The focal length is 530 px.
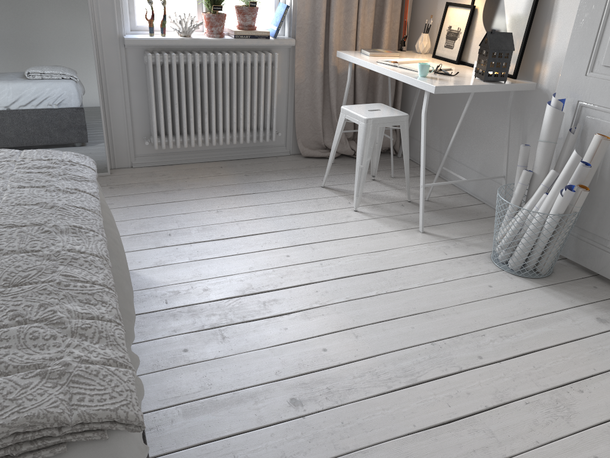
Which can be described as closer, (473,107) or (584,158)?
(584,158)

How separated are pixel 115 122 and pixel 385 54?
1.76 metres

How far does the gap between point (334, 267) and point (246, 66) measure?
1.65 metres

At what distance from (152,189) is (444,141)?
1.95m

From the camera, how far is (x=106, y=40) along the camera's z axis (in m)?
3.12

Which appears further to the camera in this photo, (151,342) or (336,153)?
(336,153)

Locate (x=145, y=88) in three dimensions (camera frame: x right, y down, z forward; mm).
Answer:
(-1010, -877, 3348)

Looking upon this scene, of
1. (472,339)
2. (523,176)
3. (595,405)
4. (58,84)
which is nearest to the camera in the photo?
(595,405)

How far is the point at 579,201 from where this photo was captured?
2.31 meters

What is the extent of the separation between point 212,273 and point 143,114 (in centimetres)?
153

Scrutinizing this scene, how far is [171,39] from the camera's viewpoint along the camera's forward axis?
320 cm

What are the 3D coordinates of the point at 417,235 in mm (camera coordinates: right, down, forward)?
(604, 47, 2829)

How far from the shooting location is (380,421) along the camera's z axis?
1651 mm

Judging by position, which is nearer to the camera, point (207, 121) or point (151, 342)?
point (151, 342)

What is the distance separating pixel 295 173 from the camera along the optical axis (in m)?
3.57

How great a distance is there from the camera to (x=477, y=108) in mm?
3263

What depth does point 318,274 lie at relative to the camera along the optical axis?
7.92 feet

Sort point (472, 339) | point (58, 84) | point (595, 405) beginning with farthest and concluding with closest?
point (58, 84)
point (472, 339)
point (595, 405)

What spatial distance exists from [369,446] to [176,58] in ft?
8.47

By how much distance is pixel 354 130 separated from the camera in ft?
12.1

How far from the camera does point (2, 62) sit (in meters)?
2.92

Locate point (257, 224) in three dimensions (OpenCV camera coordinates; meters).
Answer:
(-0.25, -0.01, 2.84)

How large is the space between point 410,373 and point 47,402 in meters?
1.28
